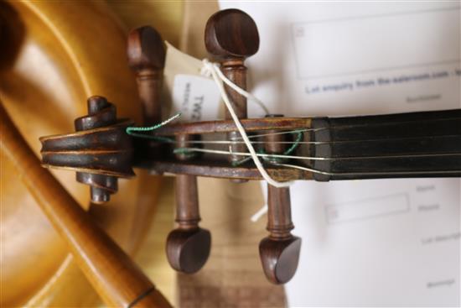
Can you estimate how wide the paper label tag at (195,98) actually is in inches? Answer in JSON. -> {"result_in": 0.9}
From the camera, how far is the white string loop at (219,80) in inches? Answer in JSON. -> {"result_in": 11.3}
Give the depth of the paper label tag at (195,98) relative to the camera. In inches, please. Answer in JSON. -> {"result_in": 12.8}
How far does the wooden tuning peg at (231,56) extend at its longest in inches? Answer in JSON. -> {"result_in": 2.5}
